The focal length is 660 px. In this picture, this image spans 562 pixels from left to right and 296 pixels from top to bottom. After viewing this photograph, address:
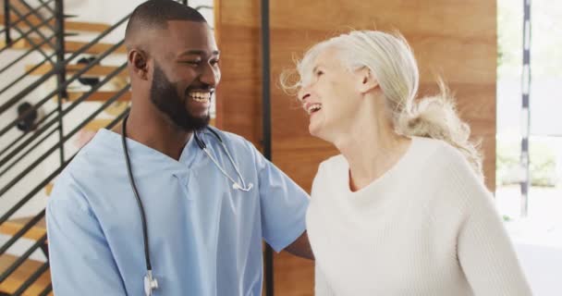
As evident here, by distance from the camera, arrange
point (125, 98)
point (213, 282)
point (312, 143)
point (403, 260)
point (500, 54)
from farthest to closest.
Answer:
point (500, 54) > point (125, 98) > point (312, 143) > point (213, 282) > point (403, 260)

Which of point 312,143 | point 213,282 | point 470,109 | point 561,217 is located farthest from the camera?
point 561,217

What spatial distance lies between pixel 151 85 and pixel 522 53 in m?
4.35

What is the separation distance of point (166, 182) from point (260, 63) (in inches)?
22.7

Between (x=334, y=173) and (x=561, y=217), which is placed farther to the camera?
(x=561, y=217)

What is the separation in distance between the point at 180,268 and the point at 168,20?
512mm

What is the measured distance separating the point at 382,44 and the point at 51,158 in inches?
112

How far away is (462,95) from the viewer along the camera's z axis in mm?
2305

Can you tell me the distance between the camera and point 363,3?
2.04m

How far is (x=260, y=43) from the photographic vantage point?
6.06 feet

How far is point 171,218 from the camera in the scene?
137cm

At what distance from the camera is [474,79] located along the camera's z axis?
2.33 m

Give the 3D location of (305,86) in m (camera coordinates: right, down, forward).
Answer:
(0.05, -0.13, 1.35)

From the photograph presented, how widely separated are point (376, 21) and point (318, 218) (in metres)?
0.93

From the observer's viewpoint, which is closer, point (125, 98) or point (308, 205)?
point (308, 205)

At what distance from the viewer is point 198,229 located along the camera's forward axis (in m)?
1.37

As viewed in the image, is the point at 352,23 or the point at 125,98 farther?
the point at 125,98

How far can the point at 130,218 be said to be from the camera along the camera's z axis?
1312mm

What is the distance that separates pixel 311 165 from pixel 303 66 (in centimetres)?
63

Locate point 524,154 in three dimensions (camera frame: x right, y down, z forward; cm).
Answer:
(192, 5, 520)

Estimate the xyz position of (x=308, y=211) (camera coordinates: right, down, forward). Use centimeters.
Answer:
(6, 13, 141)

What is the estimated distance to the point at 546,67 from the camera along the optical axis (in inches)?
264

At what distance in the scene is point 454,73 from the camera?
2.28m
